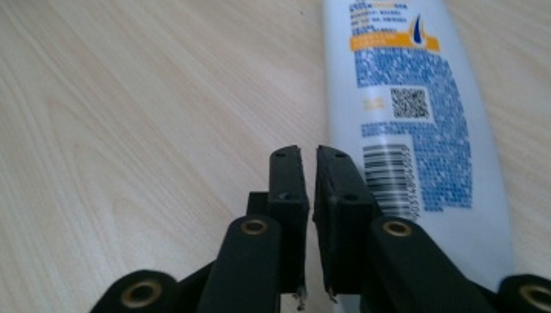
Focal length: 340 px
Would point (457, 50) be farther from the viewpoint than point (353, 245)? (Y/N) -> Y
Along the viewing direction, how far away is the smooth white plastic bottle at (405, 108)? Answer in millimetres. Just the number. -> 115
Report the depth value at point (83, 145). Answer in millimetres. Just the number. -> 175
